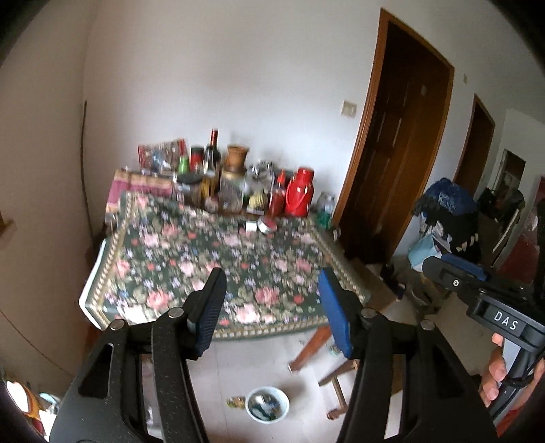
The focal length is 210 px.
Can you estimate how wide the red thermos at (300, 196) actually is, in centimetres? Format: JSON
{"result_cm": 10.6}

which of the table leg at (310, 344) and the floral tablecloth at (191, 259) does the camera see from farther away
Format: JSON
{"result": "table leg"}

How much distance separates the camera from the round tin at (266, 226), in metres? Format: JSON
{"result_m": 0.689}

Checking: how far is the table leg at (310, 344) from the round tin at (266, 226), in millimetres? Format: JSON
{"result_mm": 521}

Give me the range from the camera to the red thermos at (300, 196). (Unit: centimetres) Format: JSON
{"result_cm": 78.3}

